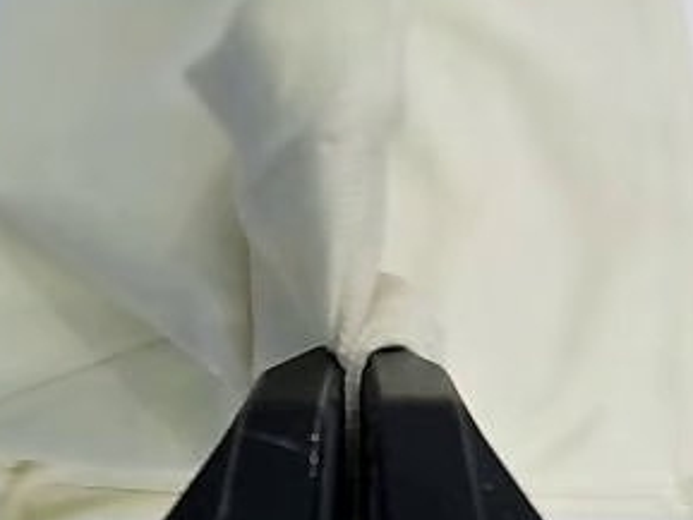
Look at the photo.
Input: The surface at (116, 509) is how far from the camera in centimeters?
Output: 19.0 cm
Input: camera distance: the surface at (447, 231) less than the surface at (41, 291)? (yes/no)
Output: no
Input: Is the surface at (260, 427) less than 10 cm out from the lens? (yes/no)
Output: yes
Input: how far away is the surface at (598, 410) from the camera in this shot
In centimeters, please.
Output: 23.1 cm
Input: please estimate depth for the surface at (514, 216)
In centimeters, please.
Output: 25.5 cm
